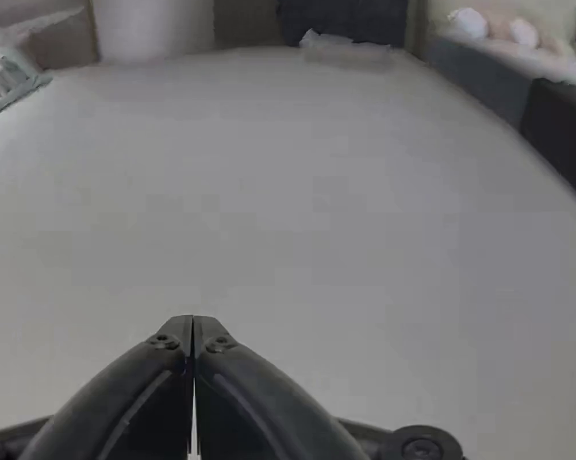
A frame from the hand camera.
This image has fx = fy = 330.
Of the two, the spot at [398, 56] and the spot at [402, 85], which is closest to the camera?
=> It looks like the spot at [402, 85] is nearer.
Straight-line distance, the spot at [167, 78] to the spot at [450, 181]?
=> Close to 824 millimetres.
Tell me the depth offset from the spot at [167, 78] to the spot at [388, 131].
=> Around -237 millimetres, I think.
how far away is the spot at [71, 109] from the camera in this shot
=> Its depth is about 687 millimetres.
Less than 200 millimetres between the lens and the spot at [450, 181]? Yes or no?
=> No
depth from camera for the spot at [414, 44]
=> Around 2579 millimetres.
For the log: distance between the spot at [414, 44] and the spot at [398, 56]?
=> roughly 1880 millimetres
